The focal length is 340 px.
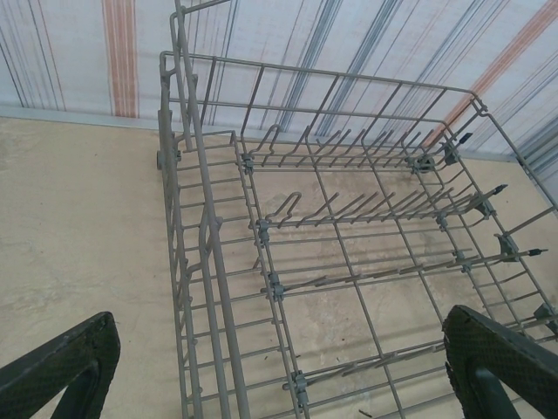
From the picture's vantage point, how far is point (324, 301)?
0.45 m

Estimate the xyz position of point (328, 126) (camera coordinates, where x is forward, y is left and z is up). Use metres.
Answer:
(0.647, -0.100, 0.154)

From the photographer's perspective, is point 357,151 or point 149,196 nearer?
point 149,196

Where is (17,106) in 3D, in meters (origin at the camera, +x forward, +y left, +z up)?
(0.494, 0.379, 0.149)

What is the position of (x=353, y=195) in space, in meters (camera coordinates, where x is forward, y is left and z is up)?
(0.572, -0.131, 0.020)

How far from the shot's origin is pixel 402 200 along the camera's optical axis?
55.7cm

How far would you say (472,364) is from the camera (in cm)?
8.2

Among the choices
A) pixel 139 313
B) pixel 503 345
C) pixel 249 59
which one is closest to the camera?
pixel 503 345

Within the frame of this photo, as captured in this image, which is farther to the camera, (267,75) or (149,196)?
(267,75)

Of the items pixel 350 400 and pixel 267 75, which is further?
pixel 267 75

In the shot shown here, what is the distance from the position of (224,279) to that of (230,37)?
405mm

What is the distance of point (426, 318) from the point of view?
48.0 centimetres

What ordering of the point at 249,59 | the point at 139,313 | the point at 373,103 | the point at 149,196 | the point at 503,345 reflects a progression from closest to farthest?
the point at 503,345 < the point at 139,313 < the point at 149,196 < the point at 249,59 < the point at 373,103

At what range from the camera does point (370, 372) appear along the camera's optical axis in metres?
0.41

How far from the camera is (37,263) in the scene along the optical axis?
37.1 cm

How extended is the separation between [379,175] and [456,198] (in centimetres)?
16.6

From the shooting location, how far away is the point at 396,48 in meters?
0.53

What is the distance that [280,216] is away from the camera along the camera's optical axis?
0.51 meters

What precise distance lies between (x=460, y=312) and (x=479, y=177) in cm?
74.3

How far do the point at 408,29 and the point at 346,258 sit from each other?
0.35m

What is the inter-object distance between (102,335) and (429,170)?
65.1 centimetres

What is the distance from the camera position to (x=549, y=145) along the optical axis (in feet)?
2.56

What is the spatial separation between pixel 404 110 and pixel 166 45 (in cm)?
43.9
